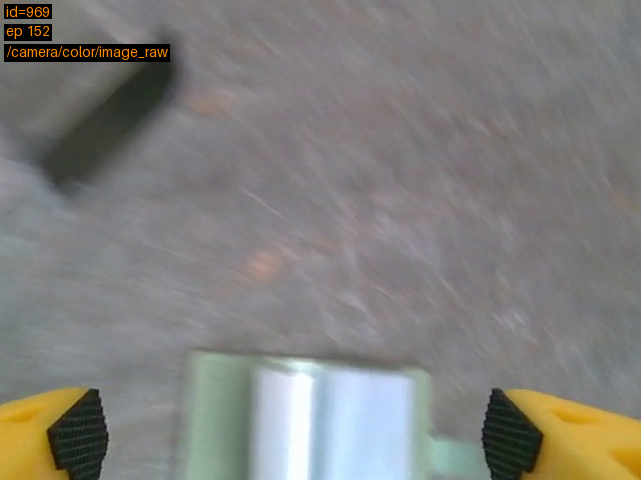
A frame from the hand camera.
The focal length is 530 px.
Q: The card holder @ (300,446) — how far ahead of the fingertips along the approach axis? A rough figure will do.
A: 6 inches
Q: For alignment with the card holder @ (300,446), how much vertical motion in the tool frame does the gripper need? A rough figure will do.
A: Down by 7 inches
